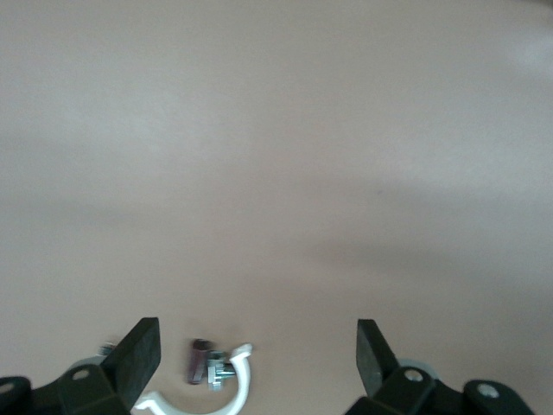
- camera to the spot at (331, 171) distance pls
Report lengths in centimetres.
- Estimated at 47.9 centimetres.
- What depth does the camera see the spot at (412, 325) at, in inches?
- Approximately 20.4 inches.
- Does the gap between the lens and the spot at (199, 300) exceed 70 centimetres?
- no
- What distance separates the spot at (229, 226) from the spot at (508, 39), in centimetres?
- Estimated: 46.3 centimetres.
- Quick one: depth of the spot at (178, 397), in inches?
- 21.2 inches from the camera.
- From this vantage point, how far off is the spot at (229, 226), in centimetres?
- I'd estimate 49.1 centimetres.
